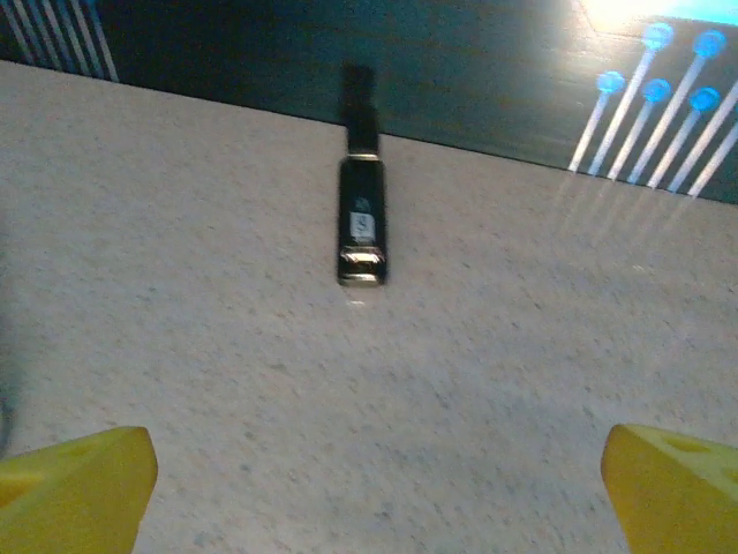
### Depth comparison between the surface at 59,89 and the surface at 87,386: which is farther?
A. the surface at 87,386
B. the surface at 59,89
B.

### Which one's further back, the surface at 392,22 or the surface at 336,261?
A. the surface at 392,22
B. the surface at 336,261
A.

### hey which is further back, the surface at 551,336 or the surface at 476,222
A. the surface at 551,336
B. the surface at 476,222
B.

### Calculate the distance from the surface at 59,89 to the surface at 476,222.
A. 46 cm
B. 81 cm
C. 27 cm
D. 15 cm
A.

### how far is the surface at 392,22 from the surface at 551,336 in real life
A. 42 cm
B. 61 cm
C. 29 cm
C.

